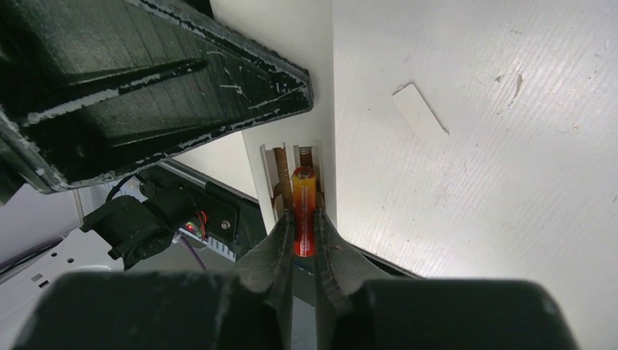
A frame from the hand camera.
1. Work out how much farther the spot at (145, 215) lies from the camera than the red-orange battery at (304, 190) does.
[A] 298mm
[B] 37mm
[C] 149mm
[D] 75mm
A
2. Between the spot at (268, 152) and the spot at (549, 235), what's closest to the camera?
[A] the spot at (549, 235)
[B] the spot at (268, 152)
B
3. Seen from the camera, which is farther off, the spot at (555, 129) or the spot at (339, 90)?
[A] the spot at (555, 129)
[B] the spot at (339, 90)
B
4. i need the depth for the spot at (579, 55)
[A] 237mm
[B] 120mm
A
5. Can you tell if the spot at (195, 191) is more than 230mm away from the camera?
[A] Yes
[B] No
A
